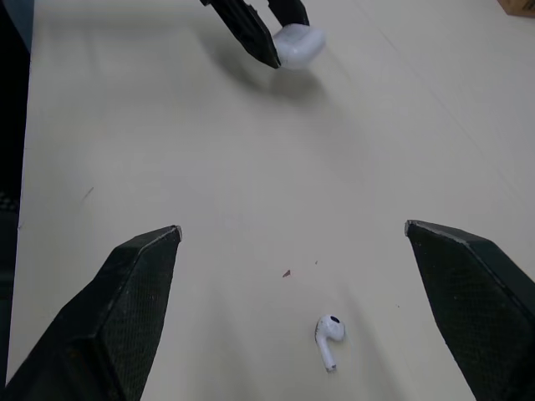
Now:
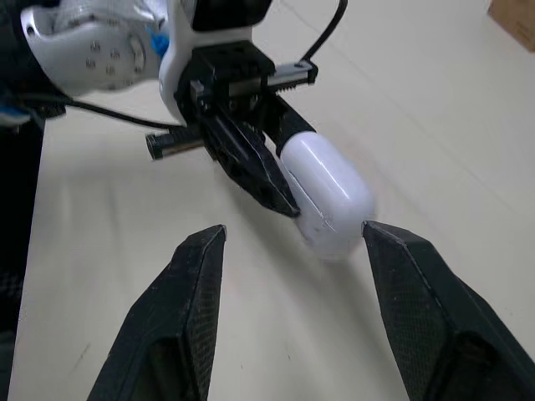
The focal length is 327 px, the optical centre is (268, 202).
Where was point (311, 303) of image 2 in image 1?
[293, 180]
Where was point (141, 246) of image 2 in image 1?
[139, 116]
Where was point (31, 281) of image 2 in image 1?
[29, 131]
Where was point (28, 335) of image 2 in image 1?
[29, 175]
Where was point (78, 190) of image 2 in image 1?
[74, 59]
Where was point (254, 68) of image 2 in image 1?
out of view
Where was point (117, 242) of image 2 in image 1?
[115, 110]
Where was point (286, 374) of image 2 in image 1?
[267, 228]
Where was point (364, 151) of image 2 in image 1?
[354, 69]
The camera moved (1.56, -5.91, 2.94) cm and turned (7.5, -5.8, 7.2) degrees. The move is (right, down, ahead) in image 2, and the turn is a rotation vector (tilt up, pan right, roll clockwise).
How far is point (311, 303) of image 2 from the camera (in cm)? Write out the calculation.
Match in image 1: (293, 180)
Lens distortion: small
Without the rotation = (293, 180) rotated by (-7.5, 5.8, -7.2) degrees = (326, 218)
Disparity in y = 218 - 303 = -85 px
Pixels from centre = 218 - 202 = 16 px
Depth = (focal length * move down - pixels from centre * move ahead) / disparity = (327 * (-5.91) - 16 * 2.94) / (-85) = (-1932.57 - 47.04) / (-85) = -1979.61 / (-85) = 23.3 cm
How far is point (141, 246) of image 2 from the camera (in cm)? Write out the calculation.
Match in image 1: (139, 116)
Lens distortion: small
Without the rotation = (139, 116) rotated by (-7.5, 5.8, -7.2) degrees = (172, 176)
Disparity in y = 176 - 246 = -70 px
Pixels from centre = 176 - 202 = -26 px
Depth = (focal length * move down - pixels from centre * move ahead) / disparity = (327 * (-5.91) - (-26) * 2.94) / (-70) = (-1932.57 - (-76.44)) / (-70) = -1856.13 / (-70) = 26.5 cm
